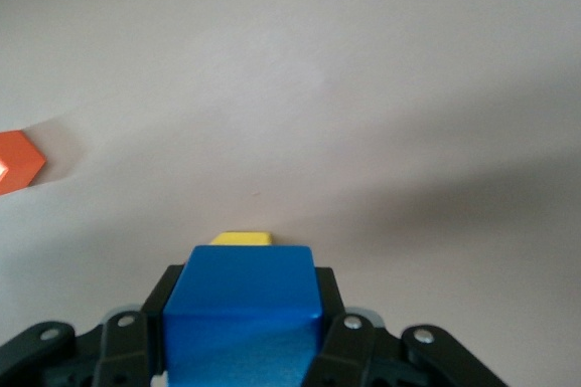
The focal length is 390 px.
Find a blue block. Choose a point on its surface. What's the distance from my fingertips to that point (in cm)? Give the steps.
Where the fingertips would meet: at (252, 288), depth: about 16.4 cm
Blue block: at (243, 311), depth: about 12.7 cm
Forward = object depth - fingertip depth = 12.7 - 16.4 = -3.7 cm
Right of the fingertips: about -0.1 cm
Down from the fingertips: about -0.6 cm
Total distance = sqrt(forward^2 + right^2 + down^2) = sqrt((-3.7)^2 + (-0.1)^2 + (-0.6)^2) = 3.7 cm
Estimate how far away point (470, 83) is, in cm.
31.1
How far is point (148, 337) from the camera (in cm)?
11.5
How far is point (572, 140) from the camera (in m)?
0.299
